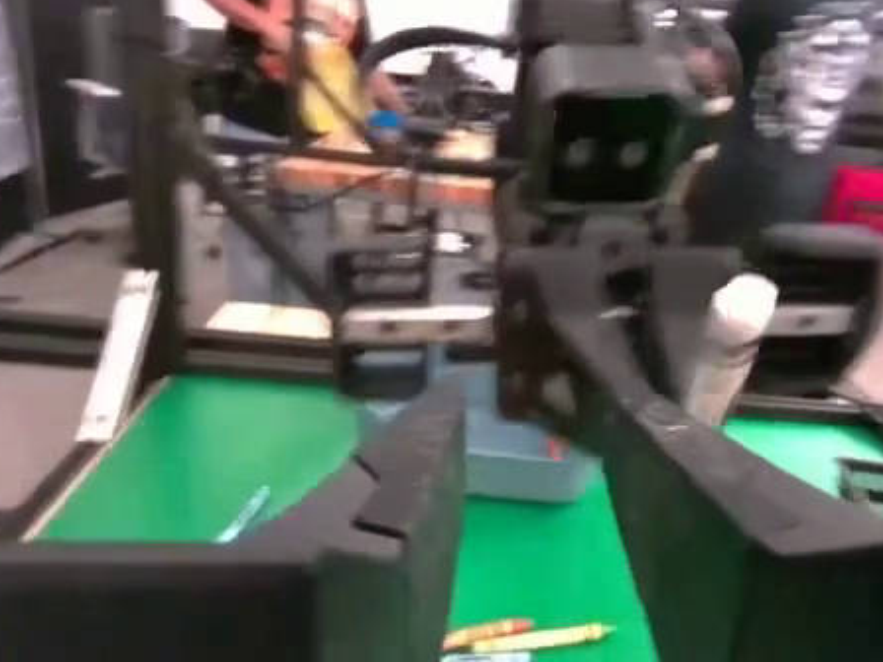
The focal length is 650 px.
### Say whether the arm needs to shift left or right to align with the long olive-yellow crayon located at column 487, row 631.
left

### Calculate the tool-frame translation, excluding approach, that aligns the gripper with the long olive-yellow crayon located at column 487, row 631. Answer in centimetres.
left by 1.1, down by 25.8

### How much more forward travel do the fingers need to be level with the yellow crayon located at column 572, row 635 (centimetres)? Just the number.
19.4

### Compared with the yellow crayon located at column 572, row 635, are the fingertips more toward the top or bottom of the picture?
top

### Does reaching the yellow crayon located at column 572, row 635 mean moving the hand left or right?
right

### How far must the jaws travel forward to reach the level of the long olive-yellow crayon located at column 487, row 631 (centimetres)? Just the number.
18.9

